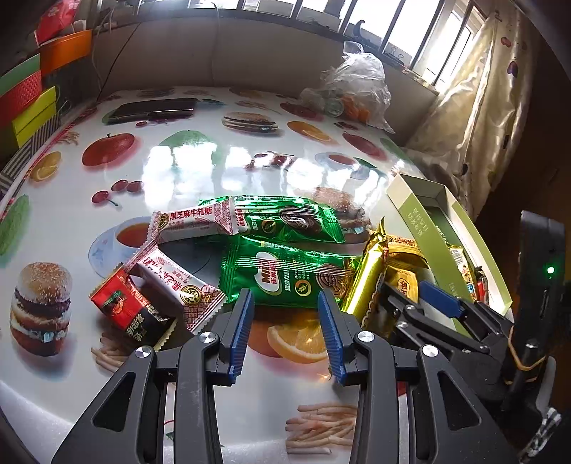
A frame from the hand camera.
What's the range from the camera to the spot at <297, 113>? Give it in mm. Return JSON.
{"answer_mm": 401}
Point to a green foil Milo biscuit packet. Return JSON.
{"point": [285, 278]}
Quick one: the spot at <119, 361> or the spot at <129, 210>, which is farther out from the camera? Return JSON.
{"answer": "spot at <129, 210>"}
